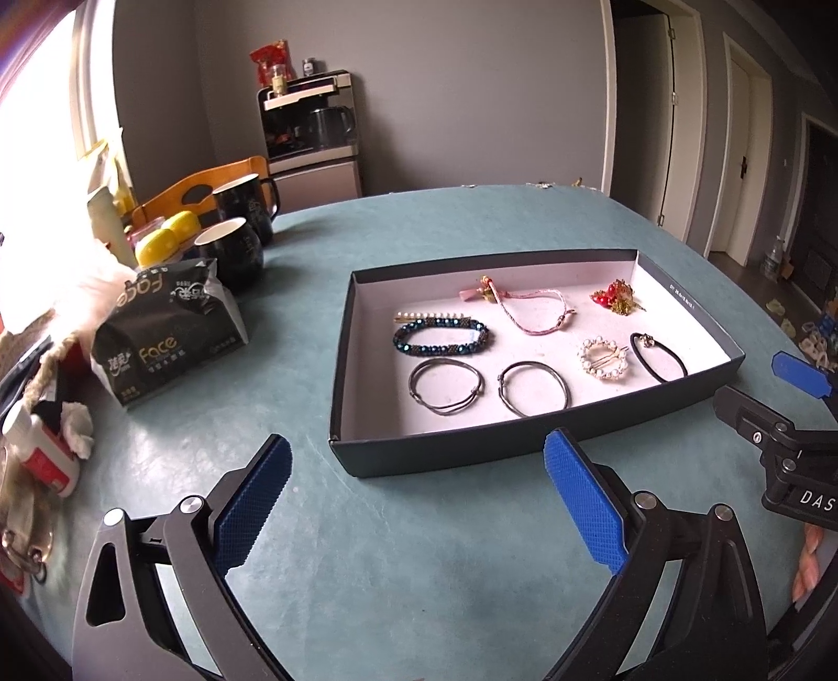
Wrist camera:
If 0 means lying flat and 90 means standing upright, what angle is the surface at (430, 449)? 88 deg.
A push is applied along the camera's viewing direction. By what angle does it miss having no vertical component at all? 41 deg.
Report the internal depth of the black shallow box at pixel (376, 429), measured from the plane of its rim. 4 cm.
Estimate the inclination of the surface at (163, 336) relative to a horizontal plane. 79 deg.
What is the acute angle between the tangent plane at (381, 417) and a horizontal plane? 1 deg.
